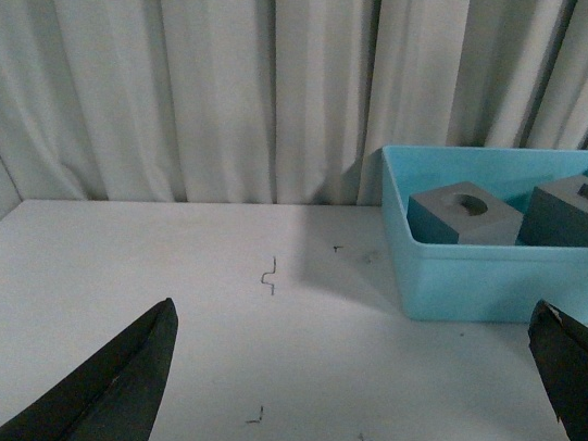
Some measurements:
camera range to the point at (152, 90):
56.0 cm
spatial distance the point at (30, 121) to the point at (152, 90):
17.4 cm
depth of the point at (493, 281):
41.5 cm
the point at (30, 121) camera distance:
58.2 cm
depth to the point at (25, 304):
48.2 cm
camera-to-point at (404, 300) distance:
45.3 cm
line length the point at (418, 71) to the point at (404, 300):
27.6 cm
